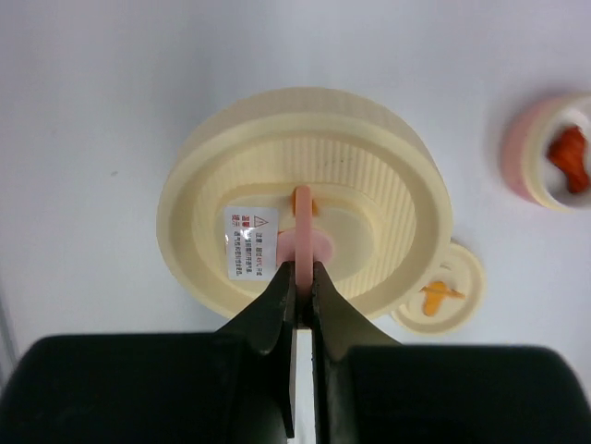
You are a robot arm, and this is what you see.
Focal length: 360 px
Please verify whether the lens is less than 0.1 meters from the spot at pixel (526, 130). Answer yes or no.
no
which is nearer, the spot at pixel (471, 218) or the spot at pixel (108, 88)
Answer in a sentence.
From the camera's viewpoint, the closer of the spot at pixel (471, 218) and the spot at pixel (108, 88) is the spot at pixel (108, 88).
What's the depth to the spot at pixel (279, 70)? A rough figure will do. Answer in a sentence.
Looking through the camera, the spot at pixel (279, 70) is about 0.35 meters away.
is the camera less than 0.2 meters away from the spot at pixel (128, 146)
Answer yes or no.
no
So is the spot at pixel (403, 59) further from the camera than 0.47 meters, would you say? Answer yes or no.
no
